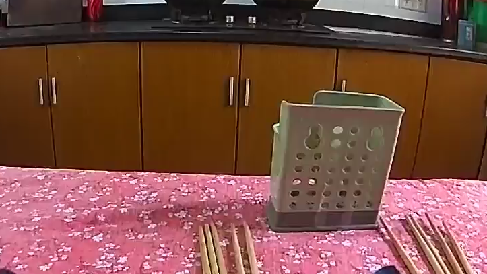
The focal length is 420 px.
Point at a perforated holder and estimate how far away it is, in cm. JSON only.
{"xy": [329, 163], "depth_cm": 41.1}
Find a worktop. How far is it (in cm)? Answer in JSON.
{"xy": [81, 258], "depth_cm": 37.9}
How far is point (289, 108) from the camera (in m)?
0.385
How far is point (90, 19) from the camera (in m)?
1.944
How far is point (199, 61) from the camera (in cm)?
152.4
